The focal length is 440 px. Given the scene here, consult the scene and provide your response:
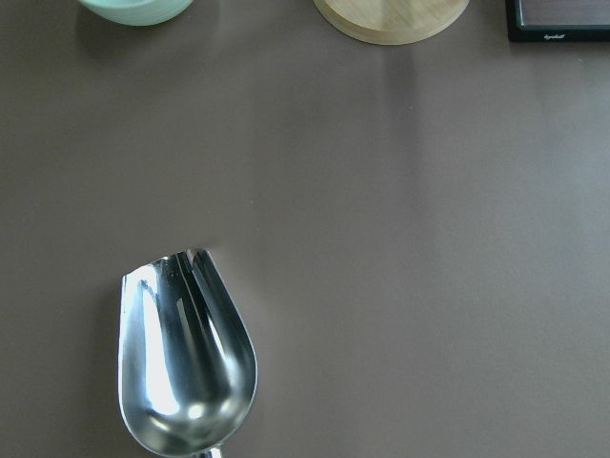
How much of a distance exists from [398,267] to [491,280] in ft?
0.226

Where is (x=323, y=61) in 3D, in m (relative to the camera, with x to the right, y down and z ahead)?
(0.015, -0.143, 0.381)

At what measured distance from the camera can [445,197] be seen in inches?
13.67

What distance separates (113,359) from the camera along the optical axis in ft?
1.113

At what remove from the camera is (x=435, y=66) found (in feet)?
1.222

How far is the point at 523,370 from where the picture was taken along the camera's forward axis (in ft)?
1.036

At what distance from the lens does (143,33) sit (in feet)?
1.309

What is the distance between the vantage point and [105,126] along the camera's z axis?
38.2 centimetres

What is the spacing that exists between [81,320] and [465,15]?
1.337ft

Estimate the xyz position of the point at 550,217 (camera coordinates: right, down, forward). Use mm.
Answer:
(187, -8, 338)

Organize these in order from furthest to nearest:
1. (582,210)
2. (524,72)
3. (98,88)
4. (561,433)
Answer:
(98,88) > (524,72) > (582,210) > (561,433)

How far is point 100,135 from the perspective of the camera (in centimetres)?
38.0

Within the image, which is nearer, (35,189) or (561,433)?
(561,433)

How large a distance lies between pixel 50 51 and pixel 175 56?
0.390 ft

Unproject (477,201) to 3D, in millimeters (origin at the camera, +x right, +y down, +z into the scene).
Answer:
(134, -20, 345)

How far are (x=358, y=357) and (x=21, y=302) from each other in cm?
27.1

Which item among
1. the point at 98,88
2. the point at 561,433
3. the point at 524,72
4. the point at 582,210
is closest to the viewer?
the point at 561,433

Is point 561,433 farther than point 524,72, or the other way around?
point 524,72

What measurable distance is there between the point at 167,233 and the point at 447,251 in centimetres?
22.2

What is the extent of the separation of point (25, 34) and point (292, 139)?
27.5 centimetres

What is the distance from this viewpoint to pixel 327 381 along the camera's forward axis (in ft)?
1.063

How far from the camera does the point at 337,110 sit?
37.0 centimetres

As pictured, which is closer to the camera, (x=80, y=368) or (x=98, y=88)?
(x=80, y=368)
